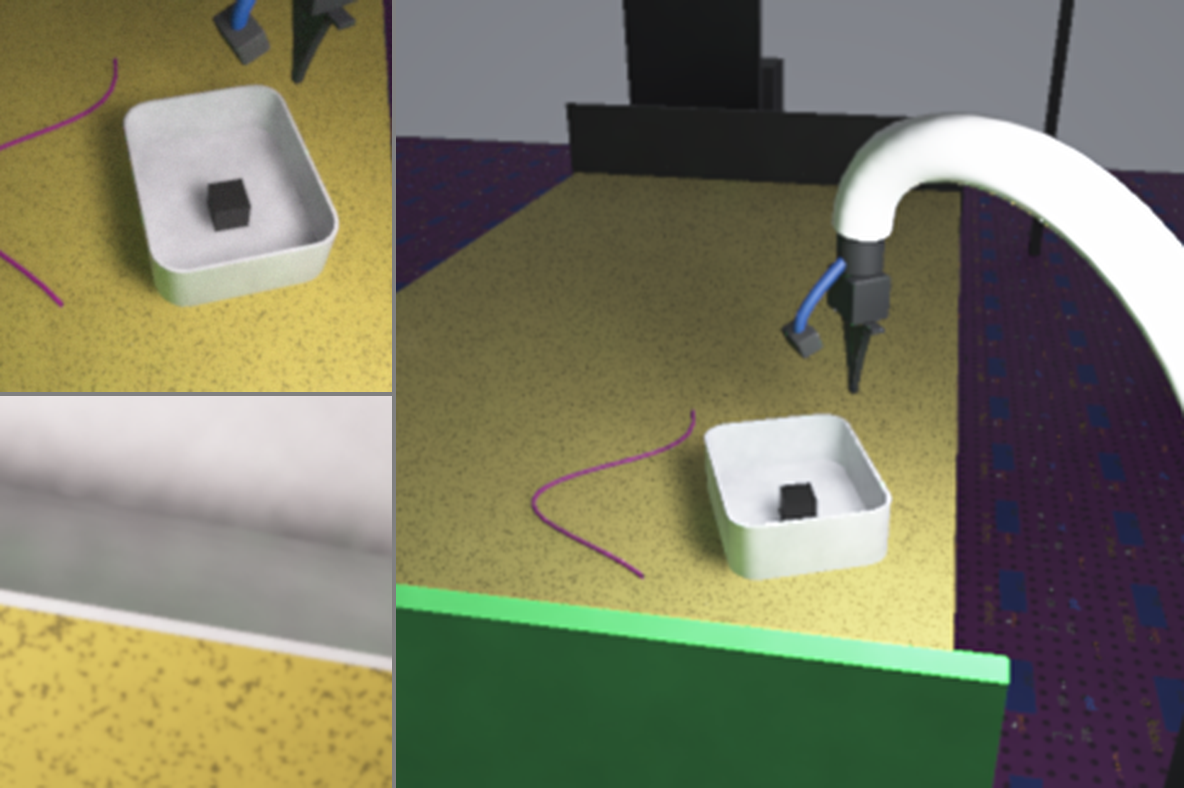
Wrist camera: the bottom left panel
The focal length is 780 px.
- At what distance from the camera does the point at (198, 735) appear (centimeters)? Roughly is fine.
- About 27 cm.
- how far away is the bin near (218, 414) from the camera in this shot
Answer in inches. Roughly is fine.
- The camera is 9 in from the bin near (218, 414).
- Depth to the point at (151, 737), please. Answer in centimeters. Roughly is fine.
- It's roughly 27 cm from the lens.
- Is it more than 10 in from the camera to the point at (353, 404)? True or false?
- false
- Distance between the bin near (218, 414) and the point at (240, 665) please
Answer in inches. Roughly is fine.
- Straight line: 3 in.
